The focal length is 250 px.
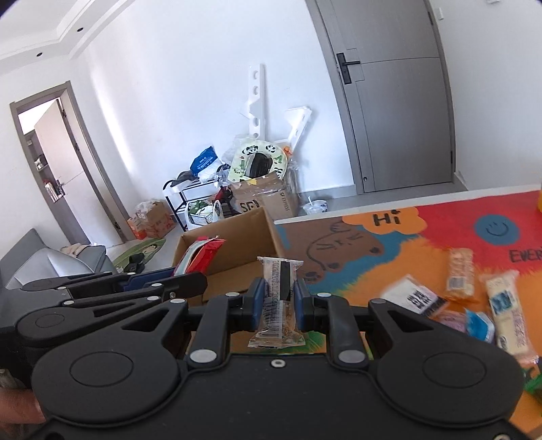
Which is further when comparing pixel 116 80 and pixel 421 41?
pixel 116 80

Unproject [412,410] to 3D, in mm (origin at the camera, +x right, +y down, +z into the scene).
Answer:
(27, 37, 35)

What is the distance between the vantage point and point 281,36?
1396 mm

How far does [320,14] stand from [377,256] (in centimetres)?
169.9

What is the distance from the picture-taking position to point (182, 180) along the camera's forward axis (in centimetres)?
206.7

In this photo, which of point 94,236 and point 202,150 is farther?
point 94,236

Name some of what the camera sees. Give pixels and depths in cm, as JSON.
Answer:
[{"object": "barcode label", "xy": [278, 305], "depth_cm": 12.7}]

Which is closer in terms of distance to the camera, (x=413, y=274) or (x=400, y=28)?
(x=413, y=274)

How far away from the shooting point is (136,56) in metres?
1.60

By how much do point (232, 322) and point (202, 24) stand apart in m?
2.10

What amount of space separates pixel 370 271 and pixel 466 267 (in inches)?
5.67

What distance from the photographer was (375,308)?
0.08 m

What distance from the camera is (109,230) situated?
255.0cm

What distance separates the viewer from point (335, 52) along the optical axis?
1.39 m

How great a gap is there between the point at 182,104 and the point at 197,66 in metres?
0.34

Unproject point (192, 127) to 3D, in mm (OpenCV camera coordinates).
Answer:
(-706, -795, 1916)

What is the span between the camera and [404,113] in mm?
1513

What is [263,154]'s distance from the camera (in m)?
1.65
